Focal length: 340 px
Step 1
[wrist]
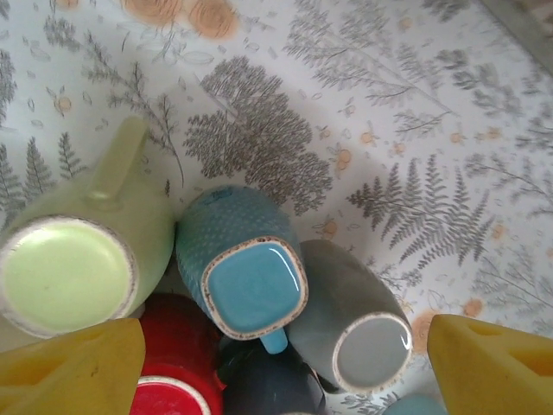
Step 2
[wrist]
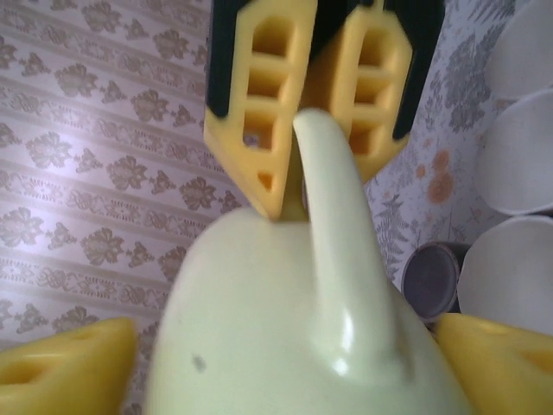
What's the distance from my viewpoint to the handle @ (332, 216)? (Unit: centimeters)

About 6.7 centimeters.

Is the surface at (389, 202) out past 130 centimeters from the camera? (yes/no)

no

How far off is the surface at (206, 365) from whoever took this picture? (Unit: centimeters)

6.2 centimeters.

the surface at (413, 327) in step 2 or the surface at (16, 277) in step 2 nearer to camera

Looks like the surface at (413, 327) in step 2.

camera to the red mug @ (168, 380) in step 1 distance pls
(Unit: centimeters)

Its depth is about 18.0 centimeters.

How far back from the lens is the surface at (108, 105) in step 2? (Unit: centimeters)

Close to 63.8 centimeters.

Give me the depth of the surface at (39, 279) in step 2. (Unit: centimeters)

It's 56.9 centimeters away.

